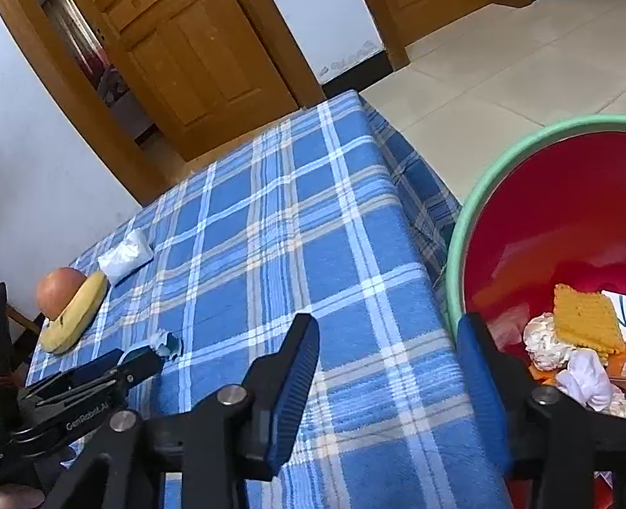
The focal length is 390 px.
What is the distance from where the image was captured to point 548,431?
6.1 centimetres

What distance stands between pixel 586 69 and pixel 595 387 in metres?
1.311

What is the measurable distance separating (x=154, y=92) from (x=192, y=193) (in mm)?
1736

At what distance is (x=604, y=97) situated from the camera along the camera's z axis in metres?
0.897

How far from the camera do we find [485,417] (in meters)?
0.079

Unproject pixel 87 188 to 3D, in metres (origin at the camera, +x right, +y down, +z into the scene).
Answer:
(-1.044, -0.271, 1.520)

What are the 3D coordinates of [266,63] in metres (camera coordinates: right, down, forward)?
(-0.252, -0.886, 1.650)

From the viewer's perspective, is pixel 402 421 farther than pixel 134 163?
No

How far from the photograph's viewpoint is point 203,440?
7.0cm

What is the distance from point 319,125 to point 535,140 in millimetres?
216

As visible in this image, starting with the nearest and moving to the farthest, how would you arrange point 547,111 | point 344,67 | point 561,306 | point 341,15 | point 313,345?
point 313,345, point 561,306, point 547,111, point 341,15, point 344,67

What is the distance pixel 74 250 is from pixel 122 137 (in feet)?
1.989

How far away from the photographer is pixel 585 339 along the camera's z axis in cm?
30.3

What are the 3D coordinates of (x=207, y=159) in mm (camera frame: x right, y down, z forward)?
(-591, -502, 2005)

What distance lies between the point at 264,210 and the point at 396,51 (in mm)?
1595

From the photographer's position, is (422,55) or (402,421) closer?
(402,421)

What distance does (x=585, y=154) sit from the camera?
23.6cm

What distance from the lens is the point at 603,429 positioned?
0.196 ft

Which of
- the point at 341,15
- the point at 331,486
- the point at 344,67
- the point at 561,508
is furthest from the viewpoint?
the point at 344,67

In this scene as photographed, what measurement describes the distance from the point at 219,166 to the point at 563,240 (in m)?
0.385

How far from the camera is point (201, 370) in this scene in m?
0.255

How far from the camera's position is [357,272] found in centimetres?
23.5

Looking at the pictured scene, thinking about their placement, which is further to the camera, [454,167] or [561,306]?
[454,167]
